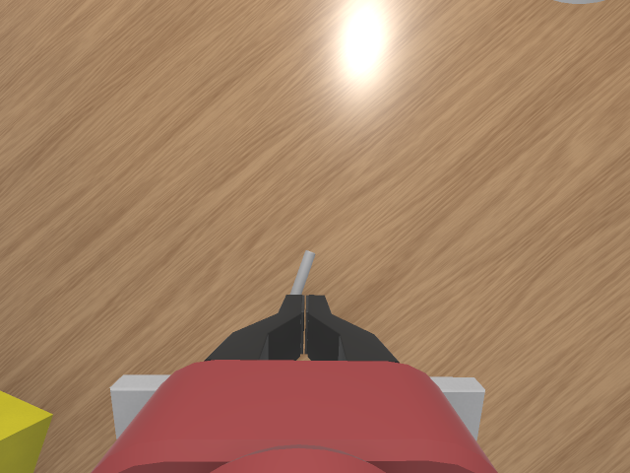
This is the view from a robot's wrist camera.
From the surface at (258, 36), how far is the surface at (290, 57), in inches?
Somewhere around 1.3 in.
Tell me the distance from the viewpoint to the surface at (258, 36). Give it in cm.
Depth: 17.2 cm.
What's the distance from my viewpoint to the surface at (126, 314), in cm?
It's 15.6 cm away.
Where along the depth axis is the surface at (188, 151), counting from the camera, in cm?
About 16.7 cm from the camera.
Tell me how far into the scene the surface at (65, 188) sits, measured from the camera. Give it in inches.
Close to 7.0 in.
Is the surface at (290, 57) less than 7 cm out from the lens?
No.
